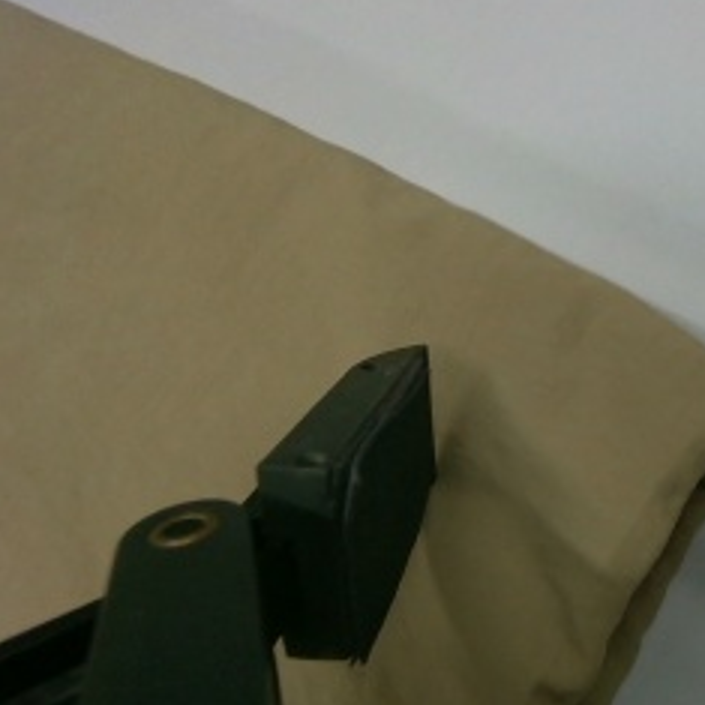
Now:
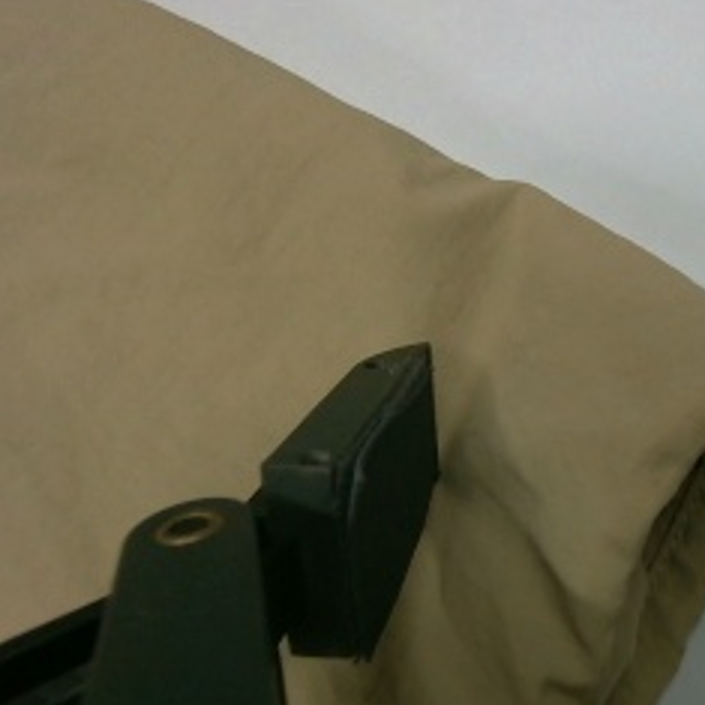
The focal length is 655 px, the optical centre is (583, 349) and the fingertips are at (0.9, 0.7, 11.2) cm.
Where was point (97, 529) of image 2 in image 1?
[95, 545]
